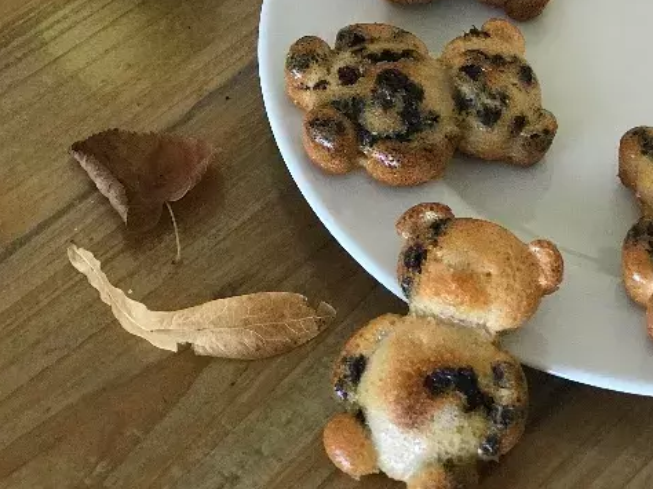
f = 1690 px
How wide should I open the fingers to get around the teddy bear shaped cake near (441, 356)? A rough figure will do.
Around 5 cm across.
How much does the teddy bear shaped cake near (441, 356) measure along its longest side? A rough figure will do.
7 cm, roughly.
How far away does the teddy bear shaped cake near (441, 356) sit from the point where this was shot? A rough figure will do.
Roughly 46 cm from the viewpoint.
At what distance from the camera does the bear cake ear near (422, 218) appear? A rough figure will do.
It's roughly 49 cm from the lens.
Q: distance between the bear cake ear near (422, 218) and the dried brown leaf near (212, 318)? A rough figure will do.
My estimate is 7 cm.
